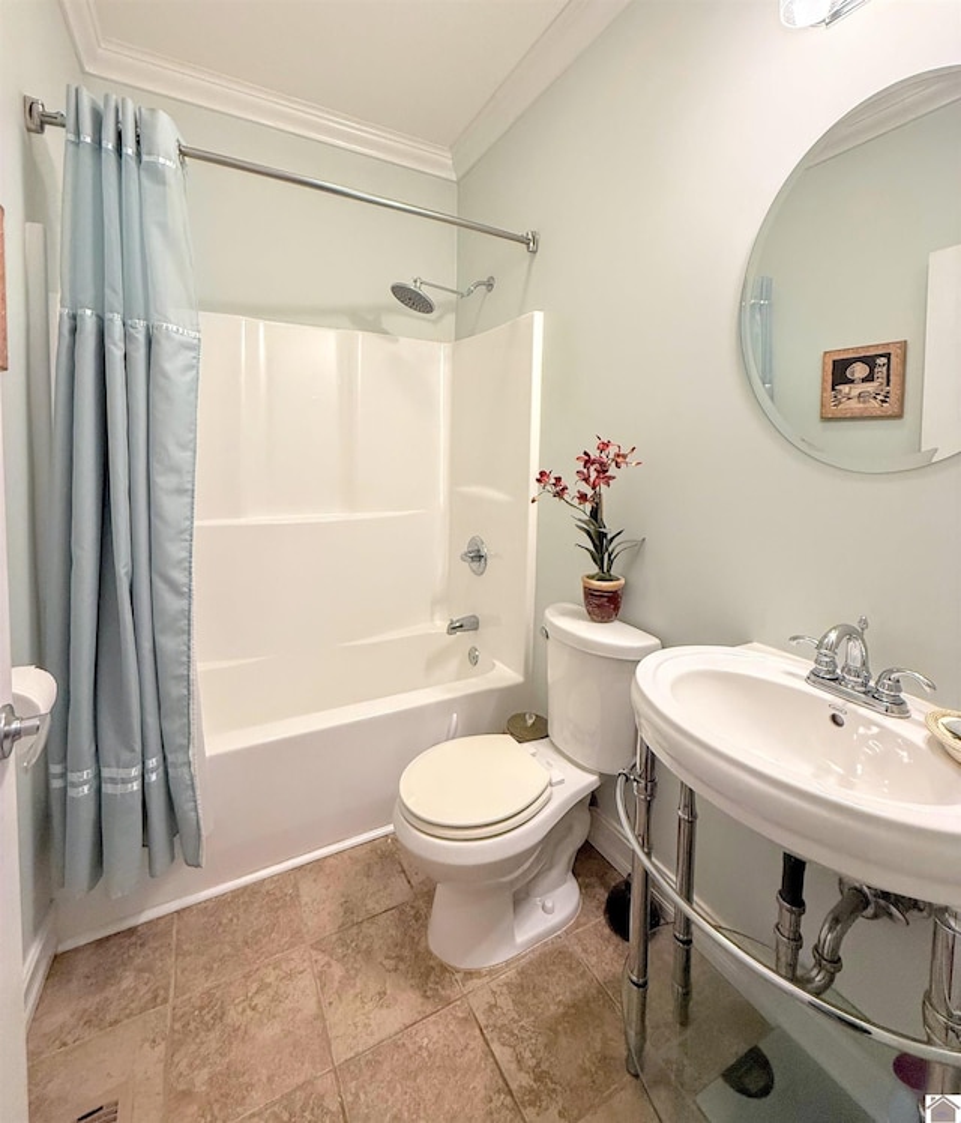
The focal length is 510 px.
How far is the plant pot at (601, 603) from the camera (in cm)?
139.5
